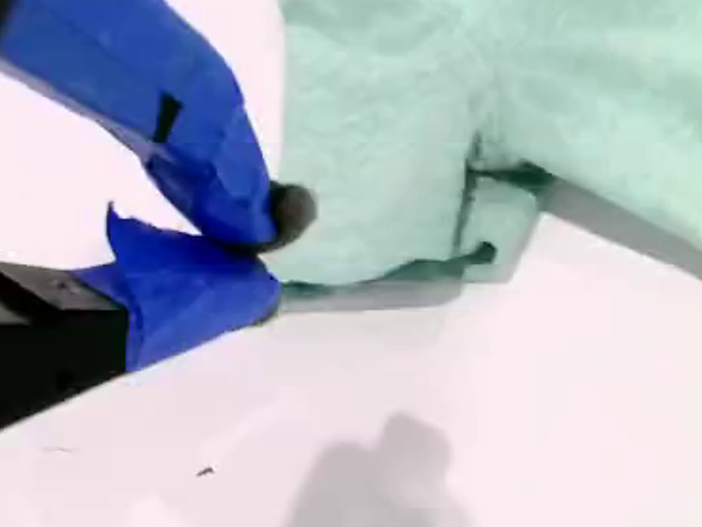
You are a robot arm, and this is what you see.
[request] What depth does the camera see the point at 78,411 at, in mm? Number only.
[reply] 215
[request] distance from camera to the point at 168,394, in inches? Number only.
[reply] 7.8
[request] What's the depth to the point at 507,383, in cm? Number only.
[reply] 15.4
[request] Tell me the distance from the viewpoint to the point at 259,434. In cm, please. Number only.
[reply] 17.9
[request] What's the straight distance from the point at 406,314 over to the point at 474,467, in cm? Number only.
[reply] 3.8
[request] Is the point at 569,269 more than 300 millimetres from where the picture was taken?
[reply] No
